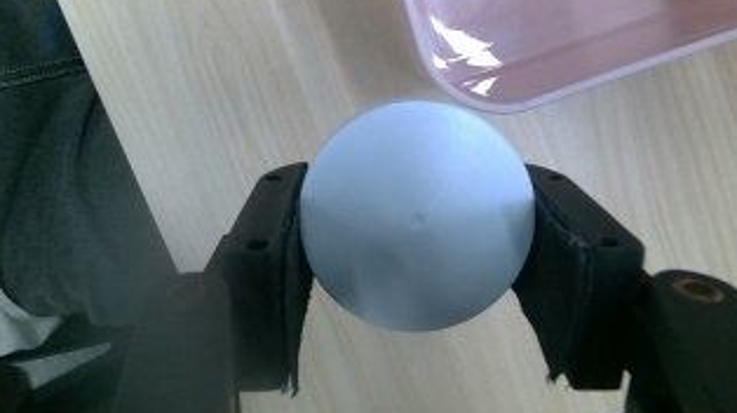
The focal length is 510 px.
Q: Quick one: is the white ball @ (416, 191) under 3 inches wide? True or false?
A: True
Q: Camera distance of the white ball @ (416, 191)? (Unit: inches)
A: 3.4 inches
